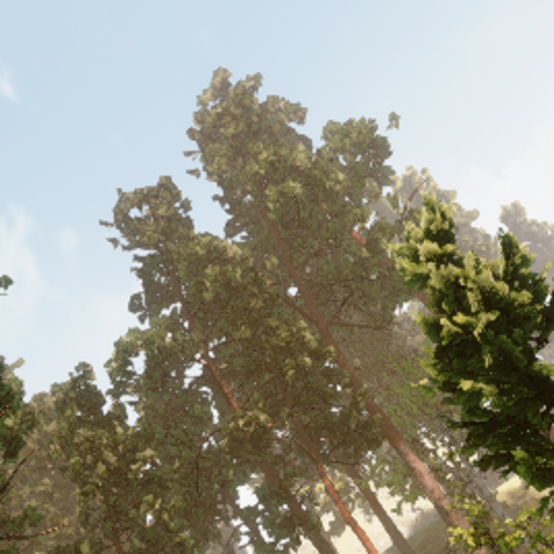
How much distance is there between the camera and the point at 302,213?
47.3 m

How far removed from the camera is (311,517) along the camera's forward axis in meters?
34.6

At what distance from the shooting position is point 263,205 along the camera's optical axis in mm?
48355

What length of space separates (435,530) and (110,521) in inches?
1425

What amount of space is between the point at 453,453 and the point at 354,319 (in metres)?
45.1

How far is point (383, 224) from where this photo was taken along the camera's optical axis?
4618cm

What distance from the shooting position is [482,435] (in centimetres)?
1710

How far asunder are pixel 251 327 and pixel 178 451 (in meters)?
9.01

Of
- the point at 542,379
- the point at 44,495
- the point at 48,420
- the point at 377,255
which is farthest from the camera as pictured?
the point at 44,495

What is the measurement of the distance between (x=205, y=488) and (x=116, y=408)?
7757mm

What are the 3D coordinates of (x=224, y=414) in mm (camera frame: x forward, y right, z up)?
(45250, -3708, -9354)

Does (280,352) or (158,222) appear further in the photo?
(158,222)

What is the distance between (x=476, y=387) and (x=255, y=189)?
35322mm

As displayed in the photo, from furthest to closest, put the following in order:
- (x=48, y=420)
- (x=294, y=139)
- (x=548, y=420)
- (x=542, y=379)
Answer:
1. (x=294, y=139)
2. (x=48, y=420)
3. (x=548, y=420)
4. (x=542, y=379)

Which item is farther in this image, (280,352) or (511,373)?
(280,352)

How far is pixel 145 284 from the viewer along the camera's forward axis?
150ft

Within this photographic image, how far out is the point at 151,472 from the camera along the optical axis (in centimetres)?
3739

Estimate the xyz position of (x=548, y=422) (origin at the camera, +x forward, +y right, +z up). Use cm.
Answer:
(1703, 676, -364)

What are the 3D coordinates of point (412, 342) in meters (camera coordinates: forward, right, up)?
(72.63, 14.46, -7.00)

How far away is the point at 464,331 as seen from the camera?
16931 mm

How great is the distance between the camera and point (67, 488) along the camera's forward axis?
5184 centimetres

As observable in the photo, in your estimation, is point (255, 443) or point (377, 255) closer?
point (255, 443)

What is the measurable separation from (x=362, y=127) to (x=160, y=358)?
86.1 ft
